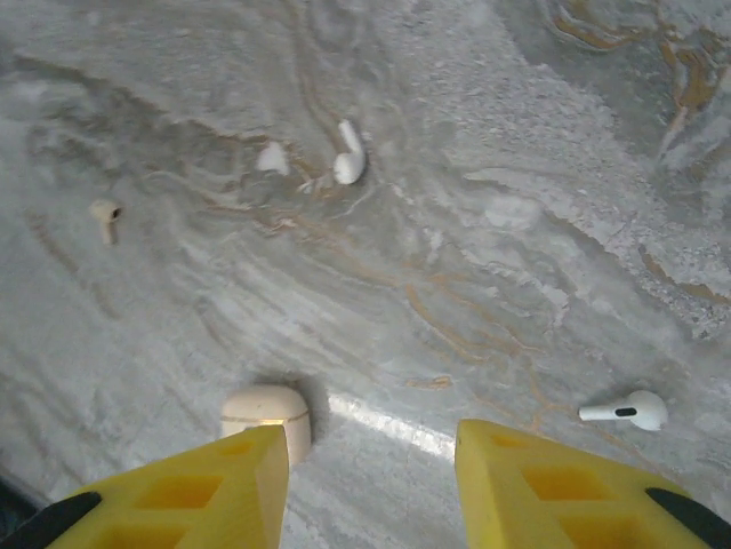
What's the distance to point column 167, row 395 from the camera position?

about 0.296 metres

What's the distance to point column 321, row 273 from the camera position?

about 0.245 metres

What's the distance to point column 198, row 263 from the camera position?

about 0.279 metres

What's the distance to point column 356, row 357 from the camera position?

about 0.240 metres

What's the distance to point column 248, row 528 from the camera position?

about 0.068 metres

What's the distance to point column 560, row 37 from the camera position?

about 0.192 metres

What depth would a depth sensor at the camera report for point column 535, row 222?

about 0.201 metres

